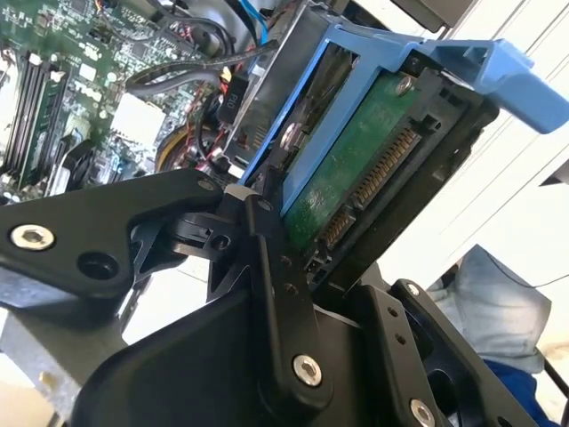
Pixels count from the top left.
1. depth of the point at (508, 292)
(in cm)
80.8 cm.
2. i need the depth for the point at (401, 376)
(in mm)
I'd estimate 78 mm.
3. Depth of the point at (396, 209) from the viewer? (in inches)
The camera is 3.8 in from the point at (396, 209).
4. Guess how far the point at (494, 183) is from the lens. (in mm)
Around 429 mm.
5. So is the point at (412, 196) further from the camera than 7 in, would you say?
no
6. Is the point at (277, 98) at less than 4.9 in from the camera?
no
